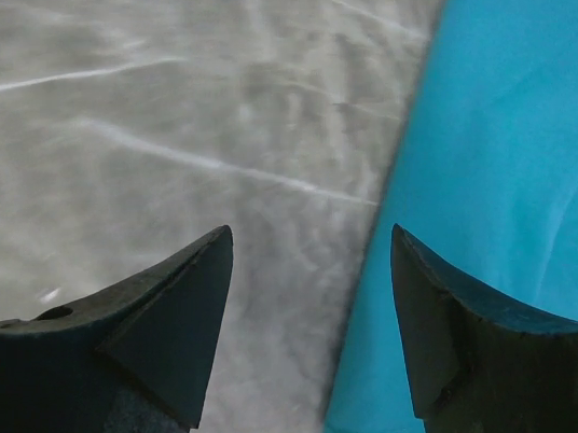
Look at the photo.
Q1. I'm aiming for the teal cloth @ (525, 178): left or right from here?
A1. Right.

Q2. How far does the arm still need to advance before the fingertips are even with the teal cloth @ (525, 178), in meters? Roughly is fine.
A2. 0.05 meters.

